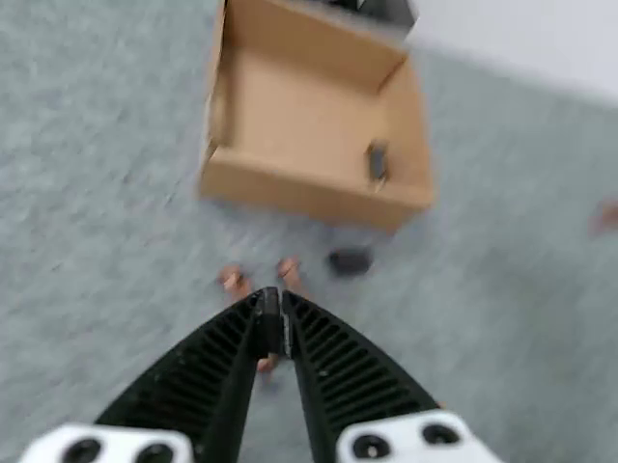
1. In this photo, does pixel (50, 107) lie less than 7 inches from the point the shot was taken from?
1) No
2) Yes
1
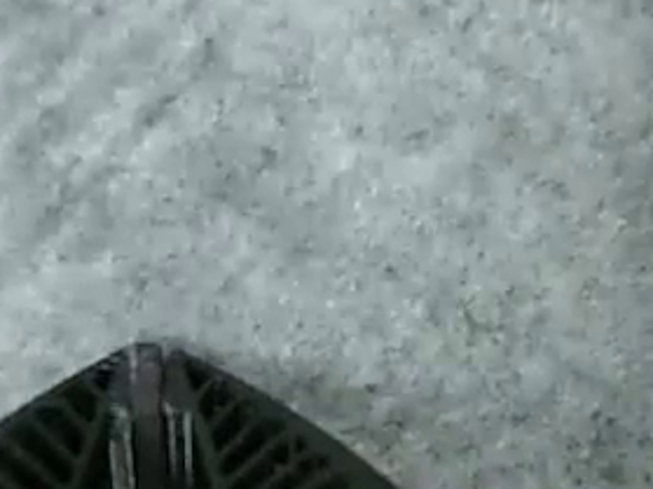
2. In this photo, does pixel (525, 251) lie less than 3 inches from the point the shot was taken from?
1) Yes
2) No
2
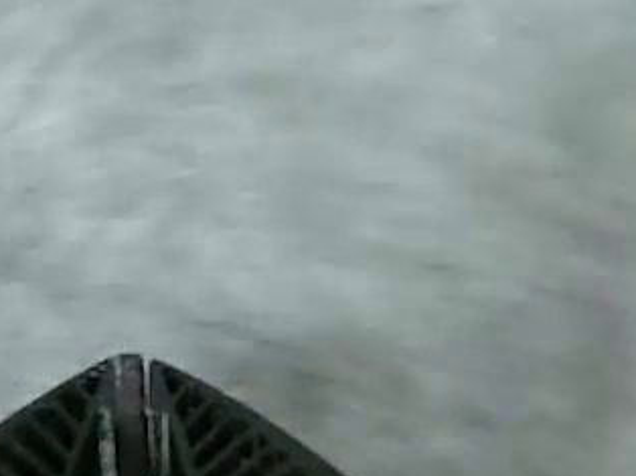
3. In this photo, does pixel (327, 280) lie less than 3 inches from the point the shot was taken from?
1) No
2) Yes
1
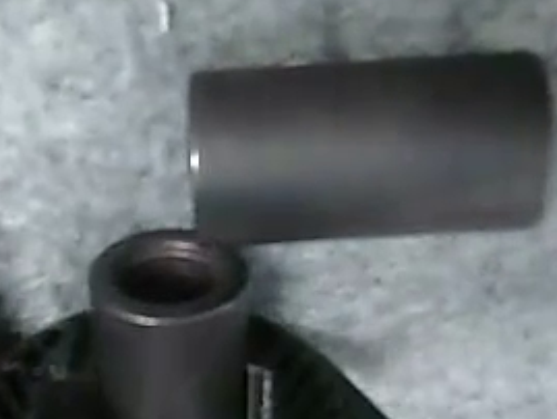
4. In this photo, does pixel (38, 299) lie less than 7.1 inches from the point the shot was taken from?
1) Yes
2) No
1
